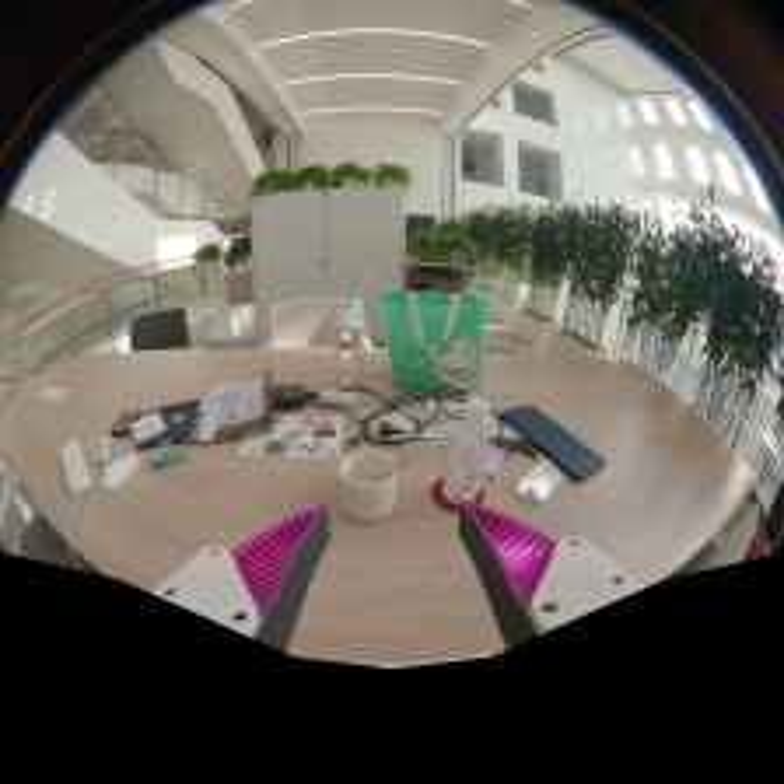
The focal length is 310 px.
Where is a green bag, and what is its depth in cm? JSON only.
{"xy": [435, 337], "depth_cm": 74.1}
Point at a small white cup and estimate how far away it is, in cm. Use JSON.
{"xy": [362, 498], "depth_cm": 40.3}
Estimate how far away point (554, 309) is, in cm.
320.2
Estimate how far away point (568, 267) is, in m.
2.717
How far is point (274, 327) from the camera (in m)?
1.139
